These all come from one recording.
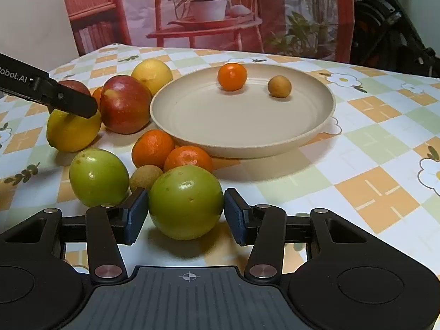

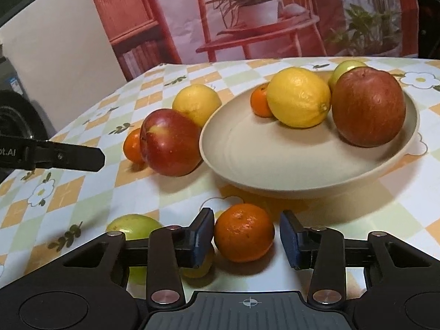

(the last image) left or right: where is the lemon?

right

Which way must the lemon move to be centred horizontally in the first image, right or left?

right

